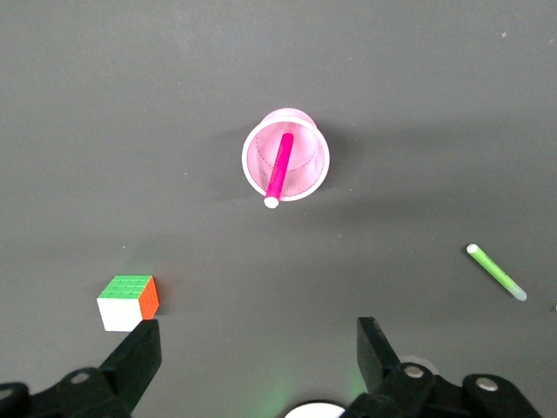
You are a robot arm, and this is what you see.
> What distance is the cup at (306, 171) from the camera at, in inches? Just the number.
16.4
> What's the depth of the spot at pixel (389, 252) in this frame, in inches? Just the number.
19.5
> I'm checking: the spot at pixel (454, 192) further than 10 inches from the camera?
yes
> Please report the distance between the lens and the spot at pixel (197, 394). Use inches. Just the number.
25.0
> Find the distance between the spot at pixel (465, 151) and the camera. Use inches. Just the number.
17.1
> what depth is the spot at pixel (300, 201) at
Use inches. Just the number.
18.5
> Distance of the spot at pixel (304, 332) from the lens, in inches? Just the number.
22.2
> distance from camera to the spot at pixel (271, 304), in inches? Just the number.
21.3
